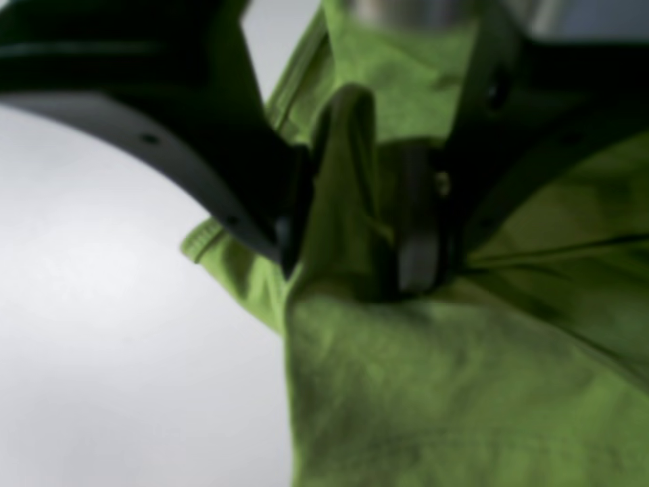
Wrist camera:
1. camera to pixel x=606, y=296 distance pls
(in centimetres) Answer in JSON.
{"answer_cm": 12.3}
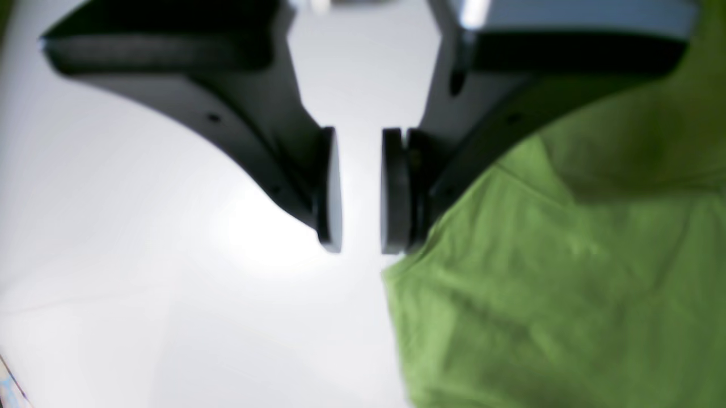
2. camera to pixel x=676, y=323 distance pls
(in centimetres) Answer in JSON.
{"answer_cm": 16.3}
